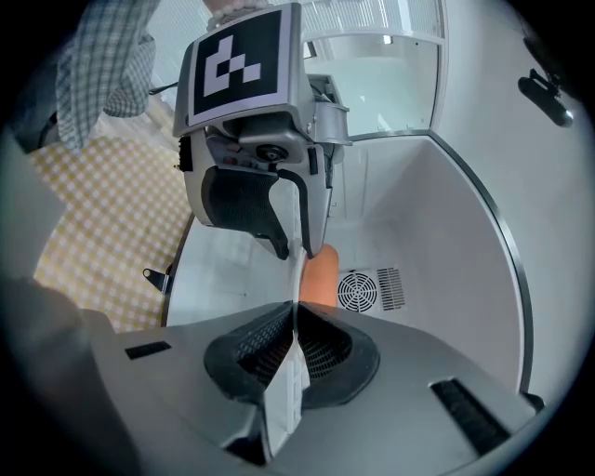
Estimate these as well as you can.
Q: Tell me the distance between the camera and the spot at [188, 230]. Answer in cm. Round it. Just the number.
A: 21
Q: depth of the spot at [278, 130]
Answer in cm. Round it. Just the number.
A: 7
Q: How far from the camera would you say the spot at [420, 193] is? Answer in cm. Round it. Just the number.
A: 19
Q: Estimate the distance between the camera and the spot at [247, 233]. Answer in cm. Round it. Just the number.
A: 36
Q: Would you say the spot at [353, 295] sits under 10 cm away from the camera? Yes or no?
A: No.
